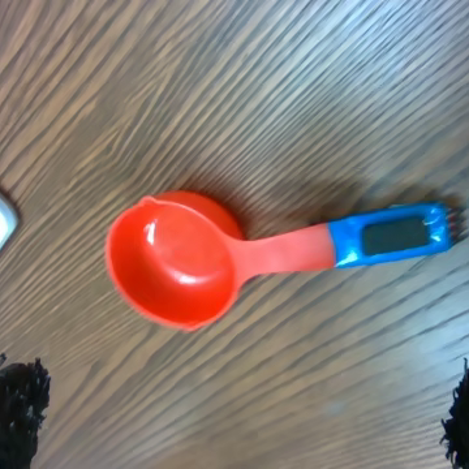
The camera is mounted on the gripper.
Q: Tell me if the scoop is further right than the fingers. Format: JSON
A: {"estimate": false}
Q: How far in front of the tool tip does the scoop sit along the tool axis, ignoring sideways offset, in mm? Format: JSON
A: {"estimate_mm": 115}
